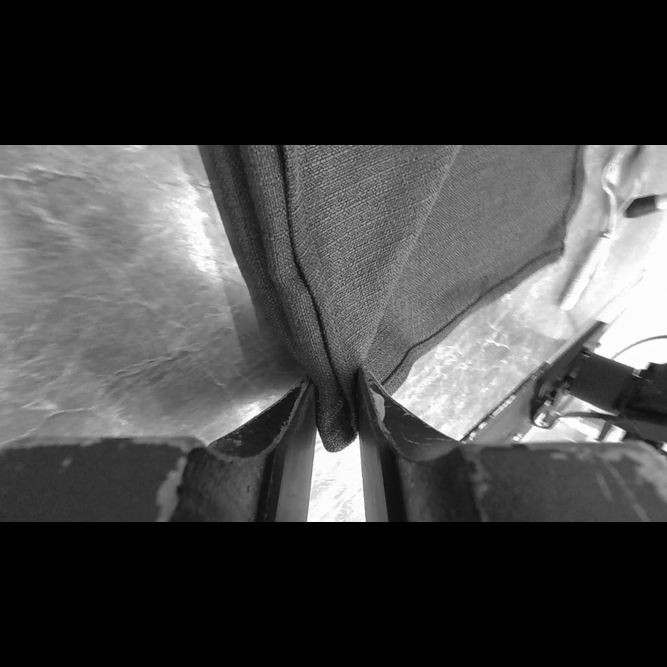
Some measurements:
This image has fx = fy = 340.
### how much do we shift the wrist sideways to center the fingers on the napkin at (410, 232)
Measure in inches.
It's 1.3 inches right.

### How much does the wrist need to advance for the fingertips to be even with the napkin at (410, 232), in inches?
1.8 inches or so.

